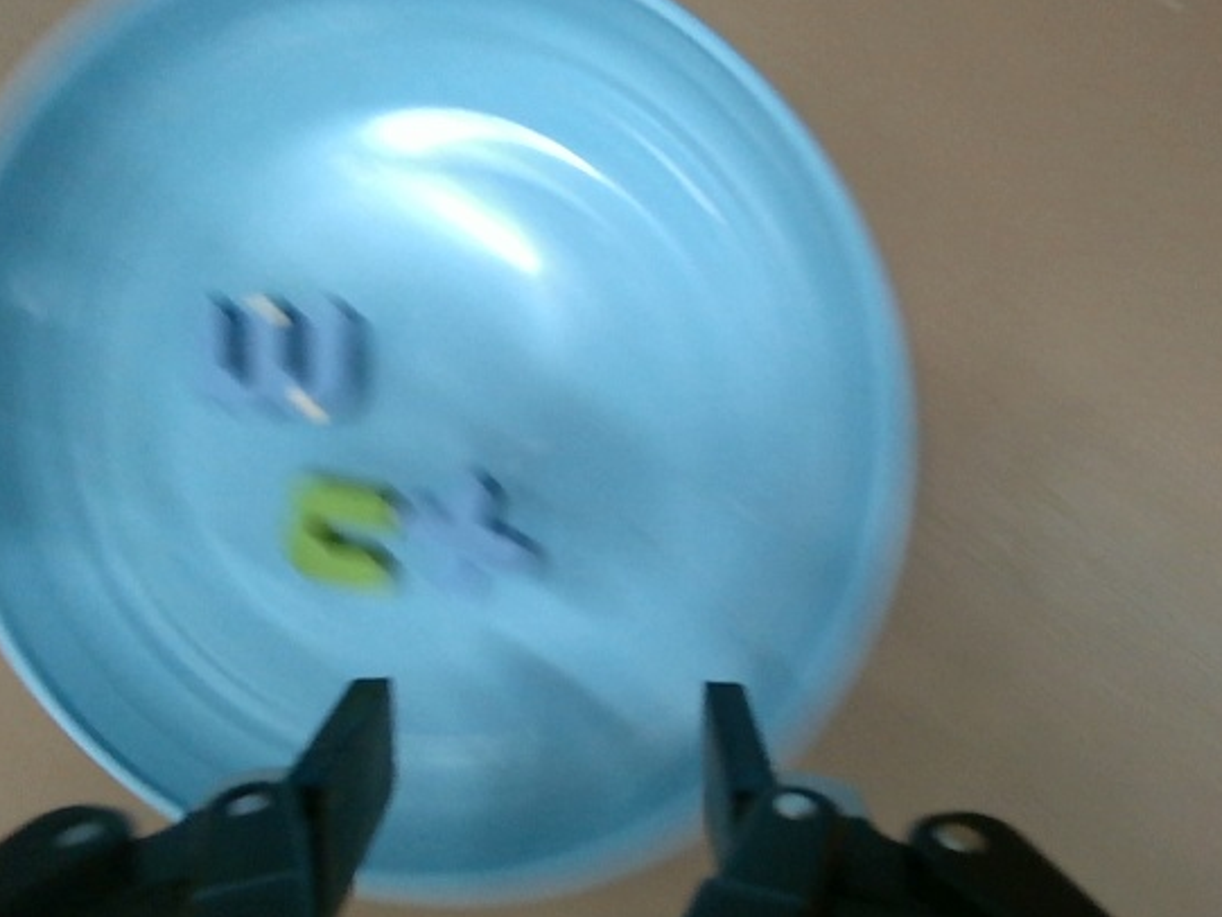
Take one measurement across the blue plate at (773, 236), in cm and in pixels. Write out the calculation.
Real size ≈ 19.8 cm
Opposite edges: (46, 706), (779, 100)
Size in the image = √((779 − 46)² + (706 − 100)²) = 951 px
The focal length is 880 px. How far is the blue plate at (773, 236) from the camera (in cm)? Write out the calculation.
Distance from the camera = focal length × real size ÷ size in the image = 880 × 19.8 ÷ 951 = 18.3 cm
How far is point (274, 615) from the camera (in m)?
0.204
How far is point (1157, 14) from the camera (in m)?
0.176
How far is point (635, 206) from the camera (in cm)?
18.1
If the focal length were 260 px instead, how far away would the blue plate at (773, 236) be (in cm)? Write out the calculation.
Distance from the camera = focal length × real size ÷ size in the image = 260 × 19.8 ÷ 951 = 5.4 cm
